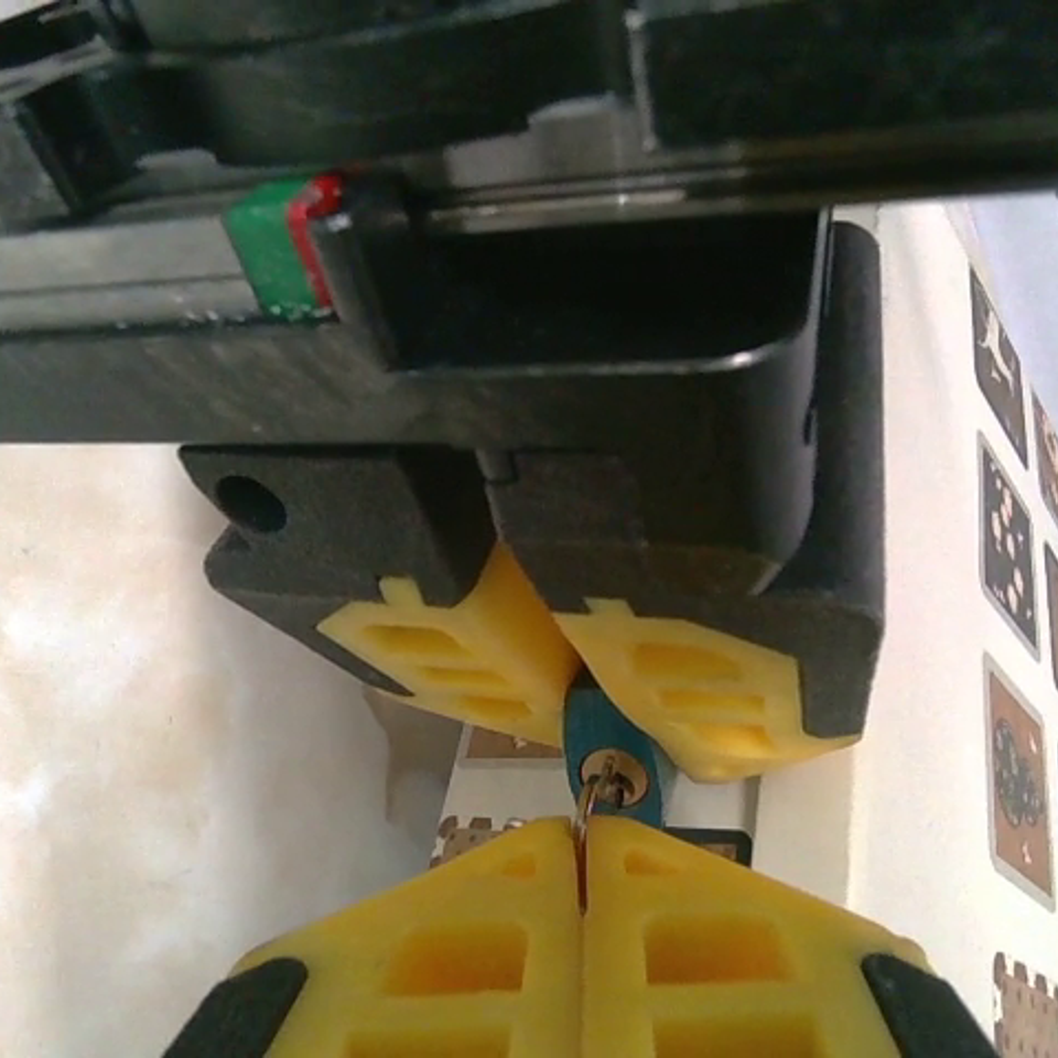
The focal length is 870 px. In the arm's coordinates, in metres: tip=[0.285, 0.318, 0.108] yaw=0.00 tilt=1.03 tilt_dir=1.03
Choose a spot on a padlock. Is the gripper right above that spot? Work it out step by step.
Padlock: pixel (585, 728)
Going straight down, the gripper lands at: (238, 870)
Gap right in the picture ≈ 0.002 m
Gap up in the picture ≈ 0.015 m
Picture right, in the arm's axes = (cos(yaw), sin(yaw)) = (cos(0.00), sin(0.00)) = (1.000, 0.000)
Picture up, in the arm's axes = (-sin(yaw), cos(yaw)) = (0.000, 1.000)
Move = gap right × picture right + gap up × picture up = 0.002 × (1.000, 0.000) + 0.015 × (0.000, 1.000) = (0.002, 0.015) m
New position = tip + move = (0.285, 0.318) + (0.002, 0.015) = (0.287, 0.333) m
Distance to move = √(0.002² + 0.015²) = 0.015 m
Lined up (within 0.02 m)? 0.015 < 0.02, so yes
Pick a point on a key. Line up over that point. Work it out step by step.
Key: pixel (580, 834)
Going straight down, the gripper lands at: (238, 870)
Gap right in the picture ≈ -0.005 m, ignoring height (the point only appears right of the landing spot because of the viewpoint)
Gap up in the picture ≈ 0.003 m
Picture right, in the arm's axes = (cos(yaw), sin(yaw)) = (cos(0.00), sin(0.00)) = (1.000, 0.000)
Picture up, in the arm's axes = (-sin(yaw), cos(yaw)) = (0.000, 1.000)
Move = gap right × picture right + gap up × picture up = -0.005 × (1.000, 0.000) + 0.003 × (0.000, 1.000) = (-0.005, 0.003) m
New position = tip + move = (0.285, 0.318) + (-0.005, 0.003) = (0.280, 0.321) m
Distance to move = √((-0.005)² + 0.003²) = 0.006 m
Lined up before the move (within 0.02 m)? 0.006 < 0.02, so yes
